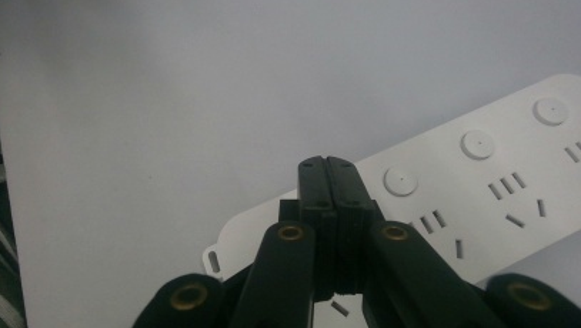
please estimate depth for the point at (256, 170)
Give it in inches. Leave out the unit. 7.2
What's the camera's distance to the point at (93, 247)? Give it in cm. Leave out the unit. 16.7
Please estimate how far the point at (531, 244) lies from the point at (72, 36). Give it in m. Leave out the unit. 0.307
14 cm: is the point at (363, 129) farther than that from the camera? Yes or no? Yes
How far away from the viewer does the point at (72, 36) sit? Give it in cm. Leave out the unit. 22.5
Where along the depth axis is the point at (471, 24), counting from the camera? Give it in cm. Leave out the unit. 21.8
